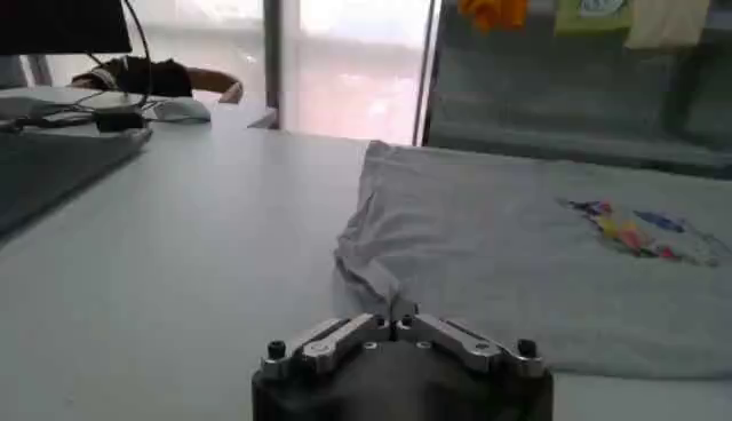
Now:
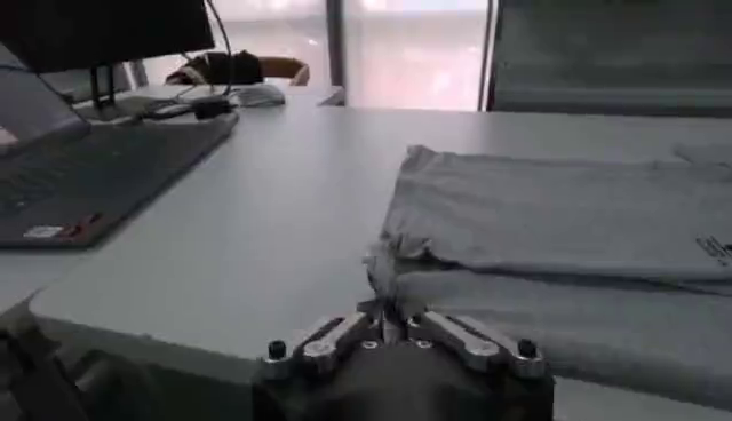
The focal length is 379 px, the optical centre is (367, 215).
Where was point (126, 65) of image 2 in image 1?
[23, 60]
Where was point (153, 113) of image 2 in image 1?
[41, 120]
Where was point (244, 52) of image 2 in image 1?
[170, 60]
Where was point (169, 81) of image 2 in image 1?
[76, 83]
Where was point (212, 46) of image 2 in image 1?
[128, 50]
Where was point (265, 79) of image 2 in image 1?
[193, 92]
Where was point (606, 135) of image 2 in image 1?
[543, 179]
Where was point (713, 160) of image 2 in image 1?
[639, 212]
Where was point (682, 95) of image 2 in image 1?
[594, 143]
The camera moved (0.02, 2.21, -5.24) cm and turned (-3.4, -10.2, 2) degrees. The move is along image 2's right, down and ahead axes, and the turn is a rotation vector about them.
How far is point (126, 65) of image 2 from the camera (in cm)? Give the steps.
In image 1: (23, 60)
Lens distortion: small
Without the rotation = (23, 60) rotated by (3.4, 10.2, -2) degrees = (119, 65)
Shift in x = 119 - 126 = -7 px, too small to triangulate
Depth: about 211.3 cm
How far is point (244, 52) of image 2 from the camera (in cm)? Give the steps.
In image 1: (170, 60)
Lens distortion: small
Without the rotation = (170, 60) rotated by (3.4, 10.2, -2) degrees = (240, 51)
Shift in x = 240 - 244 = -4 px, too small to triangulate
Depth: about 174.5 cm
